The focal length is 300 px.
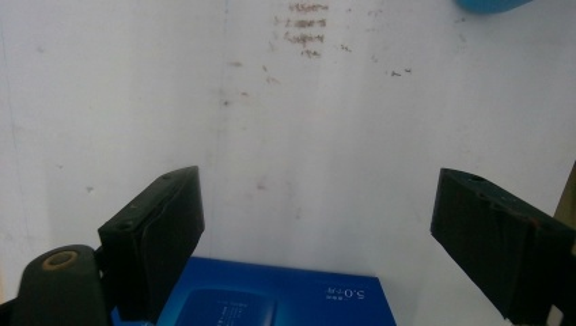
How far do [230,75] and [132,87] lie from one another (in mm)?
83

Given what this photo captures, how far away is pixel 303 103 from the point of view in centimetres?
24.0

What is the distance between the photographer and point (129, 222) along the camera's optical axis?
6.5 cm

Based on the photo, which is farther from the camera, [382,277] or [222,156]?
[382,277]

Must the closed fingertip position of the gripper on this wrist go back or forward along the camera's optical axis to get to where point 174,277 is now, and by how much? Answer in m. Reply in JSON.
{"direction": "back", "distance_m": 0.035}

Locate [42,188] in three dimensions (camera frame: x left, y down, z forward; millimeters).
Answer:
(225, 23, 268)

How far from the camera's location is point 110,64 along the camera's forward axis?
0.782ft

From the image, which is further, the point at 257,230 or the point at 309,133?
the point at 257,230

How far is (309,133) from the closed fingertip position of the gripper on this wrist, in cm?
13.6

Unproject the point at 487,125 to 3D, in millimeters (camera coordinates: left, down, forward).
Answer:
(-162, -31, 240)

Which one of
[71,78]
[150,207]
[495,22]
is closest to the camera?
[150,207]

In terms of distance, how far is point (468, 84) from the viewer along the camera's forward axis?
9.14 inches

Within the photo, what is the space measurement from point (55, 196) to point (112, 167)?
0.065 meters

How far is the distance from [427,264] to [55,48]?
369mm

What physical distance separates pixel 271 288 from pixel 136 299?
7.61 inches

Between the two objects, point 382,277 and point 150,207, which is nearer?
point 150,207

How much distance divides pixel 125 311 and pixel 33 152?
274 millimetres

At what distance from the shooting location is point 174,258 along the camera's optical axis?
0.256 feet

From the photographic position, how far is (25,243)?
28.3 cm

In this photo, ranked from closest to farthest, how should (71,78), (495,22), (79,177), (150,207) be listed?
(150,207) → (495,22) → (71,78) → (79,177)

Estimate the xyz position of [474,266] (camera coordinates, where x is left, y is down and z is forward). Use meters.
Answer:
(-0.048, 0.026, 0.075)

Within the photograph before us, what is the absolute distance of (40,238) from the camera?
0.281 metres

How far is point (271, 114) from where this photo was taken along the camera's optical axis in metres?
0.243

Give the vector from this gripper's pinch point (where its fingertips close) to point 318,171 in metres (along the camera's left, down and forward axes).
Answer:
(-0.016, 0.000, 0.139)

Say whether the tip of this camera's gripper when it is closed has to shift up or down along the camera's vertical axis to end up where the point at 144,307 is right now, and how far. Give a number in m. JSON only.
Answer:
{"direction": "down", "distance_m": 0.025}

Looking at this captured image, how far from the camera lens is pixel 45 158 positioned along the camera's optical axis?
0.260 m

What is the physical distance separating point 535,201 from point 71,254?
1.066 feet
